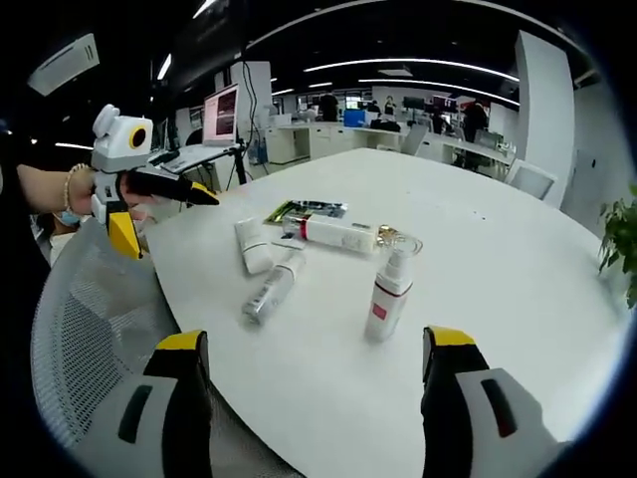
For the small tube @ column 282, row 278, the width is 3.2cm.
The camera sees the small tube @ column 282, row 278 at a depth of 26.5cm.
